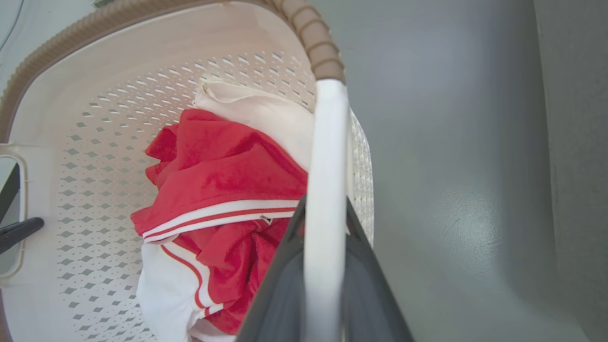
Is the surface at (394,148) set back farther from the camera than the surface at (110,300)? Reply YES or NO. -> YES
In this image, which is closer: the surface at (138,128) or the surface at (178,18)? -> The surface at (178,18)
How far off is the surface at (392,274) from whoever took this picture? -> 36.2 cm
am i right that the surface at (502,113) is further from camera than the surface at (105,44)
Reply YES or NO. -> YES
